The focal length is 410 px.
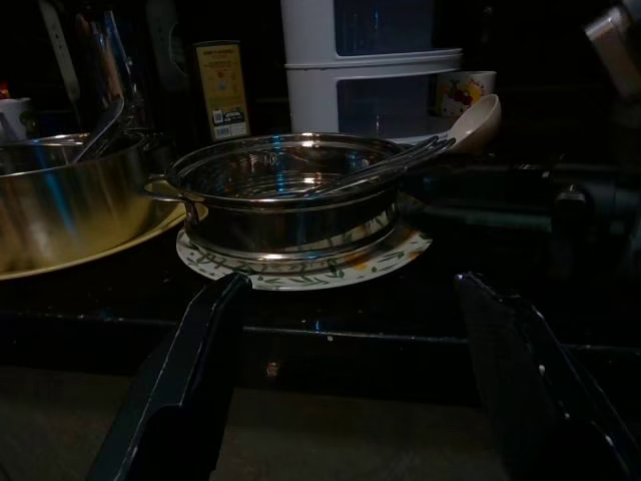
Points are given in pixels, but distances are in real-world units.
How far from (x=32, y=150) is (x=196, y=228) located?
21.6 centimetres

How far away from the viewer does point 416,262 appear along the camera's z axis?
278 mm

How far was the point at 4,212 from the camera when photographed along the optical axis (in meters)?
0.275

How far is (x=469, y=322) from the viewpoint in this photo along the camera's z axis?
10.0 cm

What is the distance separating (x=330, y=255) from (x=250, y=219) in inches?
2.13

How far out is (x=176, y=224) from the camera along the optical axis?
0.356 m

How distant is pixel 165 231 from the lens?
350 millimetres

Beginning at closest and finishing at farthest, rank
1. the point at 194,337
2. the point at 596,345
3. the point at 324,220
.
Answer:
the point at 194,337
the point at 596,345
the point at 324,220

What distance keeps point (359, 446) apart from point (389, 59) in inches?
16.34

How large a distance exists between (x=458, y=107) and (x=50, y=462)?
650 mm

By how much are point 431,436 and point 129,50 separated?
547 mm

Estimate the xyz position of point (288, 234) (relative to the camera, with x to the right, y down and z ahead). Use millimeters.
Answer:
(-22, 1, 253)

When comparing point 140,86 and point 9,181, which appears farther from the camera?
point 140,86

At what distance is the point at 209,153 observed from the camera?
0.331 metres

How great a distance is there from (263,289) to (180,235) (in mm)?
95

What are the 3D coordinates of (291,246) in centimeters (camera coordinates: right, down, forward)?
(-2.0, 0.8, 25.6)

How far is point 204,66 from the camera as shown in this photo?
2.036ft

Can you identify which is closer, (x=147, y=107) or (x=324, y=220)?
(x=324, y=220)

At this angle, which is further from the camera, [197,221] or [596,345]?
[197,221]

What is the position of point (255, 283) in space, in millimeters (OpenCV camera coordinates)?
(-43, 31, 254)

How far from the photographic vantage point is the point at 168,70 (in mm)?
563

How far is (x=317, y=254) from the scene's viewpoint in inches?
10.19

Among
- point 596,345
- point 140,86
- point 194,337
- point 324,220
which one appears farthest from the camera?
point 140,86
